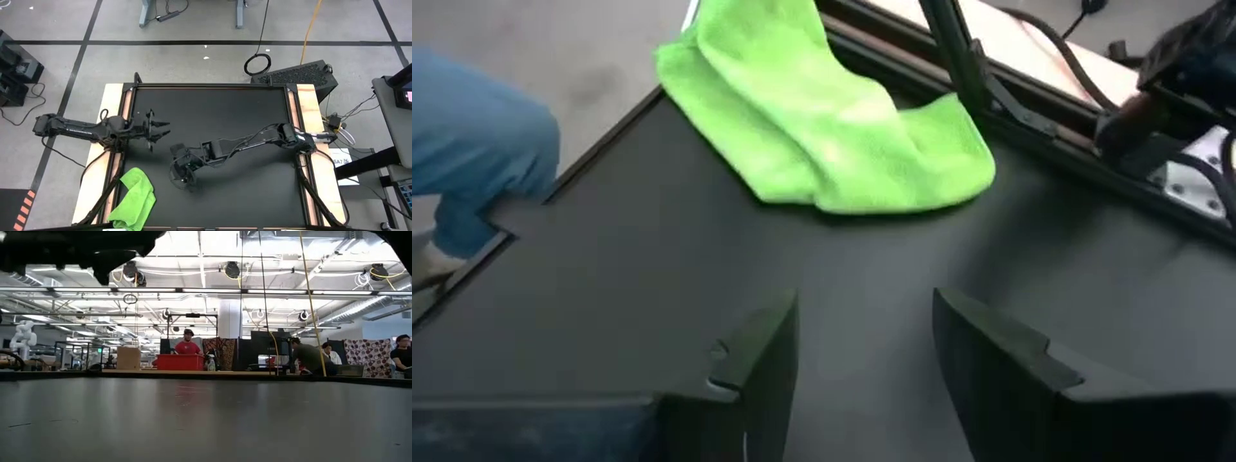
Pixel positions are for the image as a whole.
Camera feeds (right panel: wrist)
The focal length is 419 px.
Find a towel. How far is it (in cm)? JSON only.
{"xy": [824, 121], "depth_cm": 28.5}
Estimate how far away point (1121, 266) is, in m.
0.32
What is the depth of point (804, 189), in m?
0.29
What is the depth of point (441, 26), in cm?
123.8
